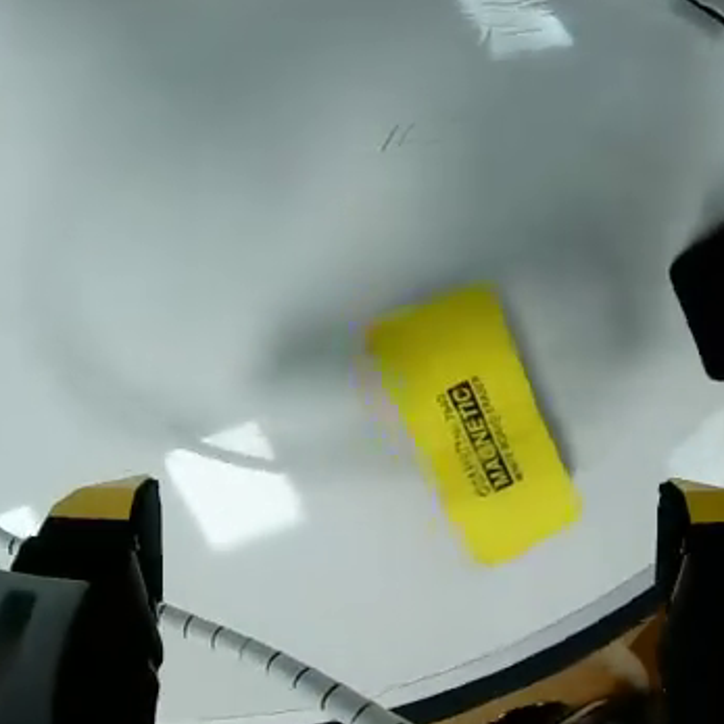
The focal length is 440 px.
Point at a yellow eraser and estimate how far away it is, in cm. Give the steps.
Position in the image: (455, 382)
Edge pixels: (420, 448), (536, 401)
Size in the image = √((536 - 420)² + (448 - 401)²) = 125 px
Actual size ≈ 4.7 cm
Depth = focal length · actual size / size in the image = 440 · 4.7 / 125 = 16.5 cm
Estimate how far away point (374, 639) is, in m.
0.169
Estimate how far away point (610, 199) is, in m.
0.193
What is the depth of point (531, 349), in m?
0.185
